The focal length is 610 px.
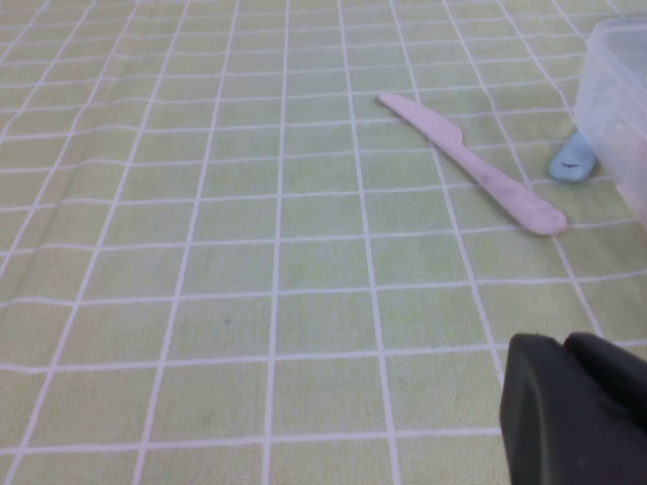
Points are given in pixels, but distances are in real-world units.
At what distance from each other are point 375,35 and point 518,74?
5.33 inches

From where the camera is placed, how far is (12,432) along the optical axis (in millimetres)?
256

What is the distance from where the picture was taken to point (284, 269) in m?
0.321

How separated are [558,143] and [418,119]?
0.092m

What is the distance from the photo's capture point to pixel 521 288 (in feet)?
0.988

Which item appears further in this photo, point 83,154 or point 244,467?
point 83,154

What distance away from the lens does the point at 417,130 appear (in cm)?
41.7

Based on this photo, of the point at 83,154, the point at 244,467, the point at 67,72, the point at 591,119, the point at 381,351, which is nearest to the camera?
the point at 244,467

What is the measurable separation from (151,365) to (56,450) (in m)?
0.051

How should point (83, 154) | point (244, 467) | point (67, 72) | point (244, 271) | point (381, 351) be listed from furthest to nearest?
point (67, 72) > point (83, 154) > point (244, 271) > point (381, 351) > point (244, 467)

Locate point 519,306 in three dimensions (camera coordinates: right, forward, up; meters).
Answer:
(0.091, 0.292, -0.028)

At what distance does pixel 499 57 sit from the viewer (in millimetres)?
495

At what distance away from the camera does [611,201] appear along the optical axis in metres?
0.347

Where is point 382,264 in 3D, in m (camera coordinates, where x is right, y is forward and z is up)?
(0.030, 0.320, -0.008)

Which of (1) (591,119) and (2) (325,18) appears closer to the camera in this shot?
(1) (591,119)

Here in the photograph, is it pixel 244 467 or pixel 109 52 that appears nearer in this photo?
pixel 244 467

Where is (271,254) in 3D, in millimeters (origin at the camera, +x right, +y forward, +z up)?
(-29, 331, -3)

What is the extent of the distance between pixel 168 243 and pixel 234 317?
73mm

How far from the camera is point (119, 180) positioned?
392 mm

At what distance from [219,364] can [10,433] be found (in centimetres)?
8.9

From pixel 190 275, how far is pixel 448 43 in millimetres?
321

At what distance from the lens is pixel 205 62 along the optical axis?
52.2 centimetres

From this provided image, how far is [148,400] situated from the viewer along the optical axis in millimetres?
265
